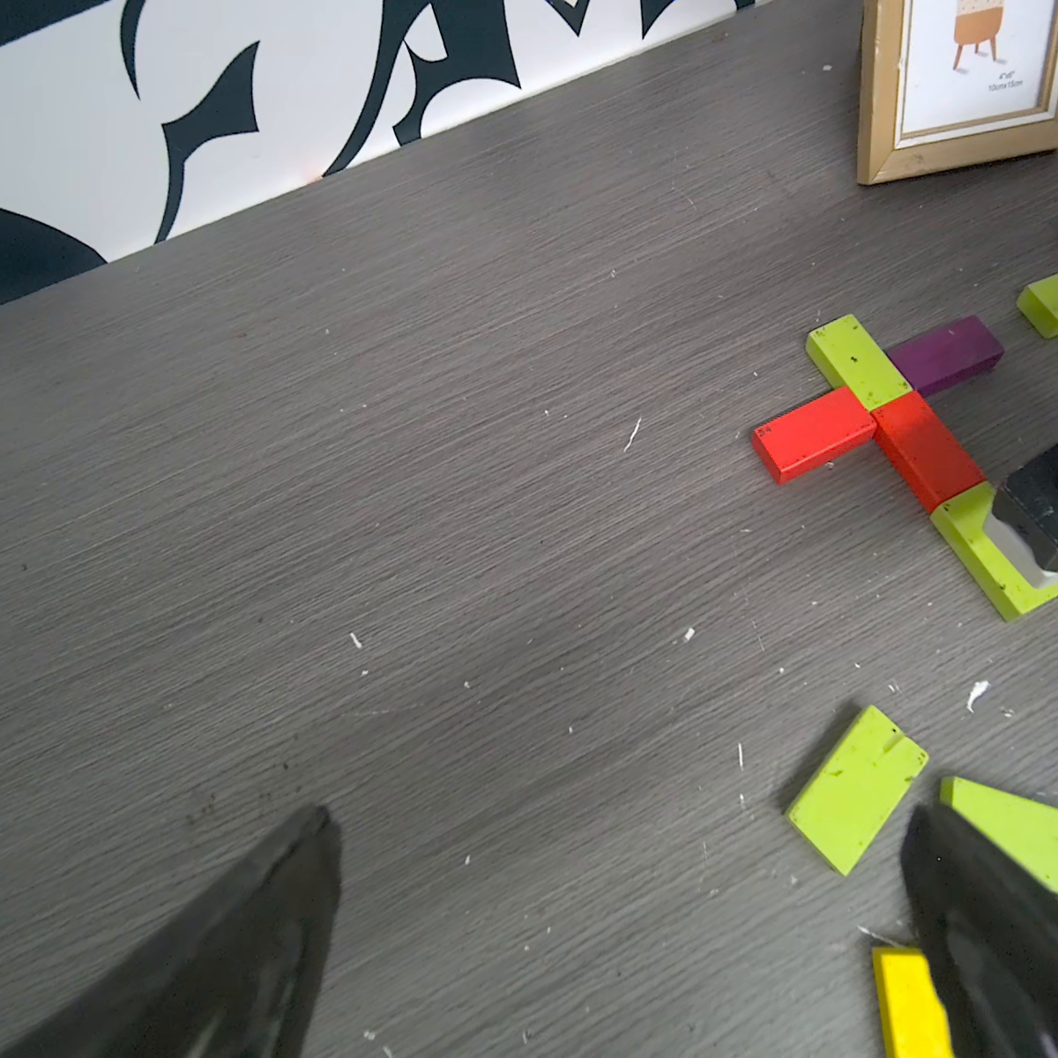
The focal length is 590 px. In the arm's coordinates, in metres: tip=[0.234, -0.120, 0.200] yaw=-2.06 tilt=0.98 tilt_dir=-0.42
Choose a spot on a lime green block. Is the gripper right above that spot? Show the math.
Lime green block: at (860, 361)
Where the gripper would land: (658, 852)
Gap right in the picture ≈ 0.125 m
Gap up in the picture ≈ 0.227 m
Picture right, in the arm's axes = (cos(yaw), sin(yaw)) = (cos(-2.06), sin(-2.06)) = (-0.470, -0.883)
Picture up, in the arm's axes = (-sin(yaw), cos(yaw)) = (0.883, -0.470)
Move = gap right * picture right + gap up * picture up = 0.125 * (-0.470, -0.883) + 0.227 * (0.883, -0.470) = (0.142, -0.217) m
Goal = tip + move = (0.234, -0.120) + (0.142, -0.217) = (0.376, -0.337) m
Length of the move = sqrt(0.142^2 + (-0.217)^2) = 0.259 m
Lined up (within 0.02 m)? 0.259 >= 0.02, so no
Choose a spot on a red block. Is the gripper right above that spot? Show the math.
Red block: at (926, 453)
Where the gripper would land: (658, 852)
Gap right in the picture ≈ 0.147 m
Gap up in the picture ≈ 0.169 m
Picture right, in the arm's axes = (cos(yaw), sin(yaw)) = (cos(-2.06), sin(-2.06)) = (-0.470, -0.883)
Picture up, in the arm's axes = (-sin(yaw), cos(yaw)) = (0.883, -0.470)
Move = gap right * picture right + gap up * picture up = 0.147 * (-0.470, -0.883) + 0.169 * (0.883, -0.470) = (0.080, -0.209) m
Goal = tip + move = (0.234, -0.120) + (0.080, -0.209) = (0.314, -0.329) m
Length of the move = sqrt(0.080^2 + (-0.209)^2) = 0.224 m
Lined up (within 0.02 m)? 0.224 >= 0.02, so no
